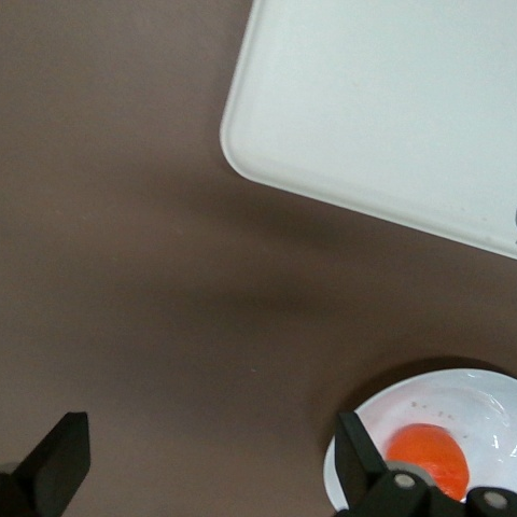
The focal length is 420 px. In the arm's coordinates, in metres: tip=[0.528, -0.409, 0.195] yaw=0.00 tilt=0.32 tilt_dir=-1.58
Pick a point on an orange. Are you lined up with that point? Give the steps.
Orange: pixel (425, 458)
Where the gripper would land: (226, 239)
Offset right in the picture ≈ 0.179 m
Offset up in the picture ≈ -0.198 m
Picture right, in the arm's axes = (cos(yaw), sin(yaw)) = (cos(0.00), sin(0.00)) = (1.000, 0.000)
Picture up, in the arm's axes = (-sin(yaw), cos(yaw)) = (0.000, 1.000)
Move = offset right · picture right + offset up · picture up = 0.179 · (1.000, 0.000) + (-0.198) · (0.000, 1.000) = (0.179, -0.198) m
New position = tip + move = (0.528, -0.409) + (0.179, -0.198) = (0.707, -0.607) m
Distance to move = √(0.179² + (-0.198)²) = 0.267 m
Lined up (within 0.02 m)? 0.267 ≥ 0.02, so no
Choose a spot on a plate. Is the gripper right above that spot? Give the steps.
Plate: pixel (505, 415)
Where the gripper would land: (226, 239)
Offset right in the picture ≈ 0.261 m
Offset up in the picture ≈ -0.171 m
Picture right, in the arm's axes = (cos(yaw), sin(yaw)) = (cos(0.00), sin(0.00)) = (1.000, 0.000)
Picture up, in the arm's axes = (-sin(yaw), cos(yaw)) = (0.000, 1.000)
Move = offset right · picture right + offset up · picture up = 0.261 · (1.000, 0.000) + (-0.171) · (0.000, 1.000) = (0.261, -0.171) m
New position = tip + move = (0.528, -0.409) + (0.261, -0.171) = (0.789, -0.580) m
Distance to move = √(0.261² + (-0.171)²) = 0.312 m
Lined up (within 0.02 m)? 0.312 ≥ 0.02, so no
